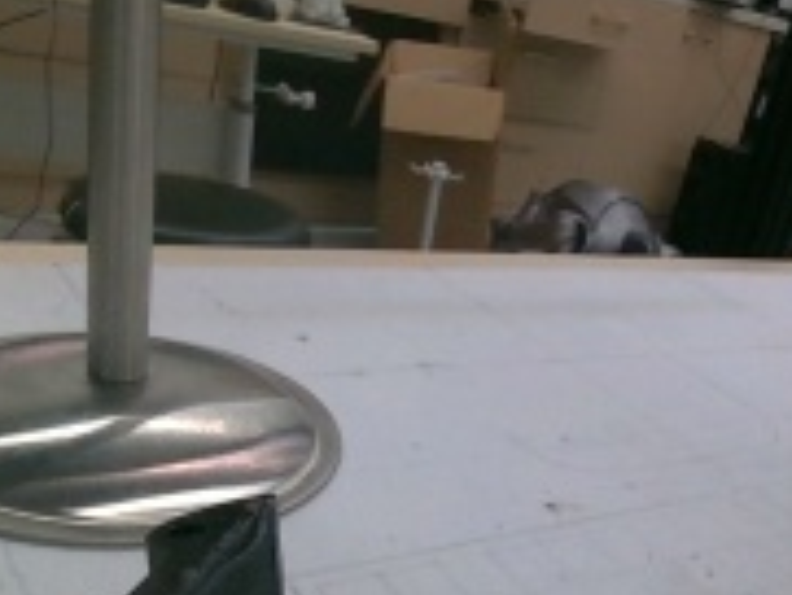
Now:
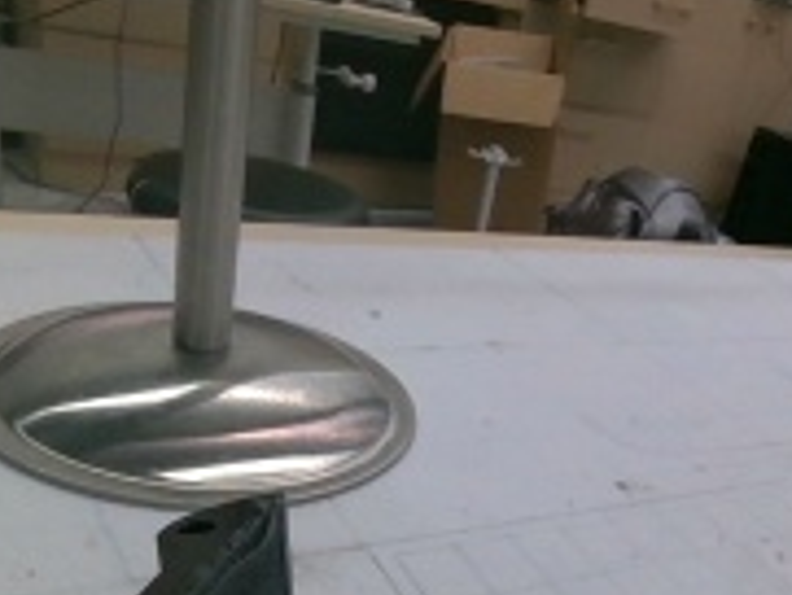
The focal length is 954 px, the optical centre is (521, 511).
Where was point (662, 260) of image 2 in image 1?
[596, 274]
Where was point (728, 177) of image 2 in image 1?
[671, 187]
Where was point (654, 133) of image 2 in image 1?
[596, 145]
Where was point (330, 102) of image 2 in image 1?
[269, 120]
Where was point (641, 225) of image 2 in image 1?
[585, 237]
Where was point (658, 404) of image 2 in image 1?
[589, 421]
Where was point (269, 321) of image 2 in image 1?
[190, 349]
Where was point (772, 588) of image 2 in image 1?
out of view
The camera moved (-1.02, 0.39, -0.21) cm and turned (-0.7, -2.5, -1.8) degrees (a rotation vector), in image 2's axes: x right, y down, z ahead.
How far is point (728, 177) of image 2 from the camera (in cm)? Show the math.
Match in image 1: (671, 187)
Lens distortion: small
With the camera's turn undone = (671, 187) rotated by (0.7, 2.5, 1.8) degrees = (725, 177)
Disparity in x = 725 - 728 = -3 px, too small to triangulate
Depth by eye ≈ 344.5 cm
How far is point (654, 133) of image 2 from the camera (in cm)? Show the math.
Match in image 1: (596, 145)
Lens distortion: small
With the camera's turn undone = (596, 145) rotated by (0.7, 2.5, 1.8) degrees = (650, 133)
Disparity in x = 650 - 654 = -4 px, too small to triangulate
Depth by eye ≈ 314.2 cm
